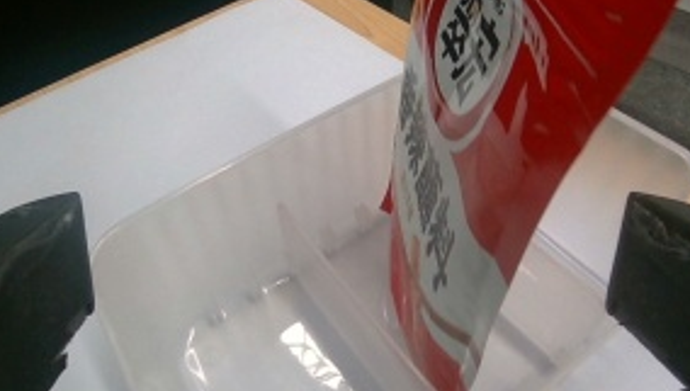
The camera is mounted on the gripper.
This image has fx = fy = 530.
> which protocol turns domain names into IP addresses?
DNS
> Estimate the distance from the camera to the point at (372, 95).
10.5 inches
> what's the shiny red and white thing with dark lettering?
a printed plastic packet
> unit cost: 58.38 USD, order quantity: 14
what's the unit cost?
The unit cost is 58.38 USD.
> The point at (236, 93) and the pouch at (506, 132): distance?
12.4 inches
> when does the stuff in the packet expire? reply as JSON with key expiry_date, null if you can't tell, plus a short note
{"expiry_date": null, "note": "can't tell, no expiry date is readable in the photo"}
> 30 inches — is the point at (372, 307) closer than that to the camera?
yes
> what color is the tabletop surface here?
mostly white, with a wood-toned edge
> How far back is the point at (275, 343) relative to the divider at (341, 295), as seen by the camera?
1.4 inches
